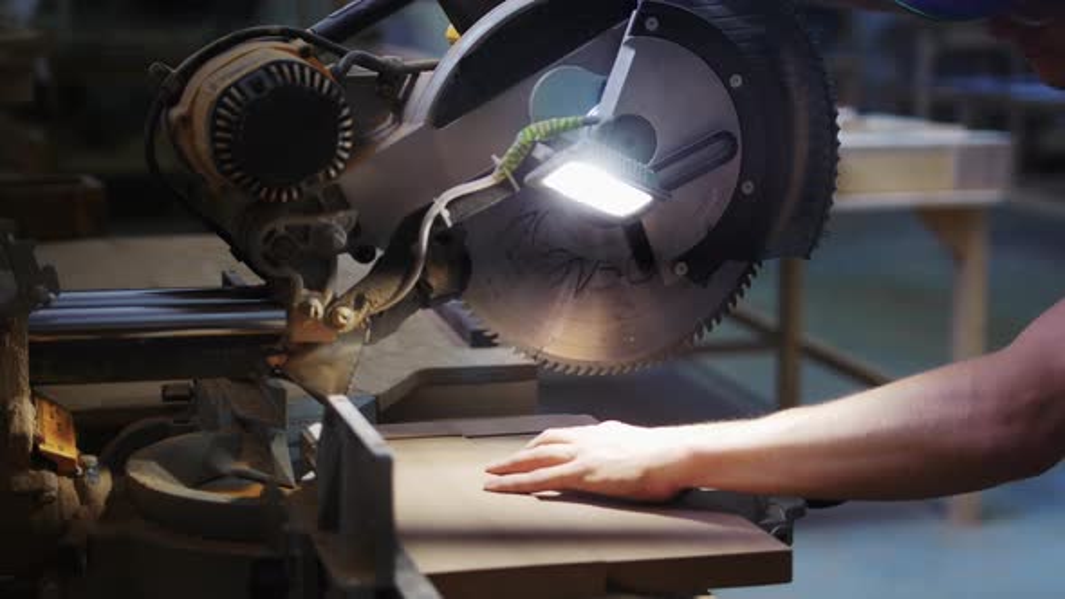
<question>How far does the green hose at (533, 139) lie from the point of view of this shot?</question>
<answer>6.0 ft</answer>
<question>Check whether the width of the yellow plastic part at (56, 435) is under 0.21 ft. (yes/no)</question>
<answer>yes</answer>
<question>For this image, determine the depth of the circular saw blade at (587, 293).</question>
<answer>6.3 ft</answer>
